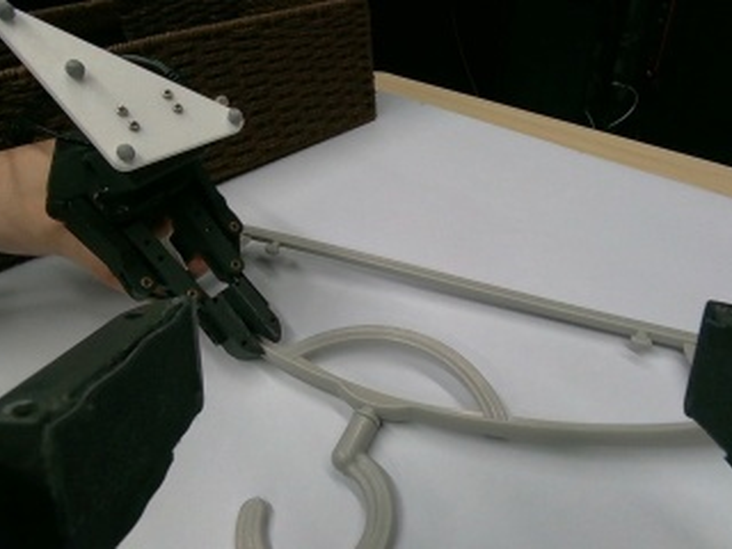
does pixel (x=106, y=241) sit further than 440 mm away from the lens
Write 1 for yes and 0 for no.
0
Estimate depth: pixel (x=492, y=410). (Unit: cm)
23.3 cm.
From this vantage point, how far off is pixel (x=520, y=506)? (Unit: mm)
199 mm.
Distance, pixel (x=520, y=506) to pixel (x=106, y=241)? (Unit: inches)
8.7 in.
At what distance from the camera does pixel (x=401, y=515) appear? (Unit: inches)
8.0 in.
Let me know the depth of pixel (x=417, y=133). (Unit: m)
0.492 m.
